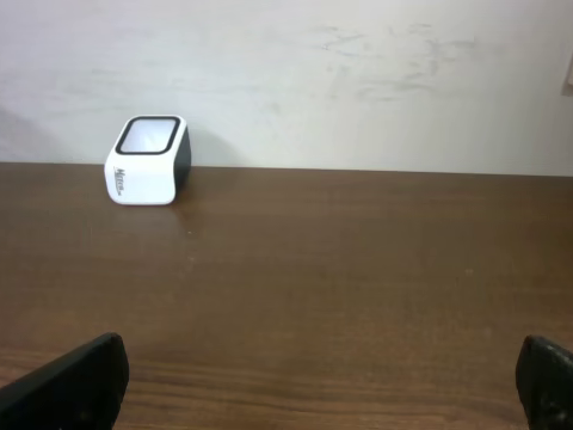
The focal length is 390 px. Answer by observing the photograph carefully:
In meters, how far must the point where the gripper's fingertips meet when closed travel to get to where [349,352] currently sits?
0.23

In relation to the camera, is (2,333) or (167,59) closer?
(2,333)

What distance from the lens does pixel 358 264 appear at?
0.41 meters

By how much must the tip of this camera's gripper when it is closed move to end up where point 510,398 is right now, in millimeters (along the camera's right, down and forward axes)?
(154, 98, 171)

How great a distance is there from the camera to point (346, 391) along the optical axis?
28.0 centimetres

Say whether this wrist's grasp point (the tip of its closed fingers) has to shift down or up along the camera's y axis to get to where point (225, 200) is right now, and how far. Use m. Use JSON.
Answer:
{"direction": "up", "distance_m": 0.055}

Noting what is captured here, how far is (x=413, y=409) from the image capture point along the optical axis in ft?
0.87

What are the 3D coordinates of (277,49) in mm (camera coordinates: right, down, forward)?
(-11, -231, 542)

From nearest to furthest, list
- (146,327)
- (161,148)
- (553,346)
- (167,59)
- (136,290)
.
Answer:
(553,346) < (146,327) < (136,290) < (161,148) < (167,59)

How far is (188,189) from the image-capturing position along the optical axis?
1.900ft

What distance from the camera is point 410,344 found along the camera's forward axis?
0.31m

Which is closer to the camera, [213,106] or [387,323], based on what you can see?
[387,323]

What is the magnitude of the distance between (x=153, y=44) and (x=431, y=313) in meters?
0.51

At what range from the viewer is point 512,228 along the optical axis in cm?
45.4

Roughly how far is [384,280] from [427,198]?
19.5 cm

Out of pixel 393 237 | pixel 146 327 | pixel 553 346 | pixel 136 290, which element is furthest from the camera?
pixel 393 237

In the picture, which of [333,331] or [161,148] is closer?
[333,331]

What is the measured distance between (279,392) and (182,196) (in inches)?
13.72

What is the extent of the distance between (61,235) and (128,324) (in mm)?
196

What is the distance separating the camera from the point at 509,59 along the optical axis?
0.51 metres

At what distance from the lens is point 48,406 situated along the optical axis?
73mm

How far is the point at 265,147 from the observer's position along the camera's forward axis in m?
0.62

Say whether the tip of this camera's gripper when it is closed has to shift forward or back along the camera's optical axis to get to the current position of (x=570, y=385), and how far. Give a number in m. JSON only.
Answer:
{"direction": "back", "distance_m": 0.024}

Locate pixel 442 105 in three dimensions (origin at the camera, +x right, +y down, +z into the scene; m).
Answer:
(0.229, -0.160, 0.550)

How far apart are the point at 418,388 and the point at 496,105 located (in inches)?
17.35

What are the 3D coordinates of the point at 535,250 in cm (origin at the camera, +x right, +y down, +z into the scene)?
(28.3, 4.0, 41.6)

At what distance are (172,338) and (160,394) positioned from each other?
0.174ft
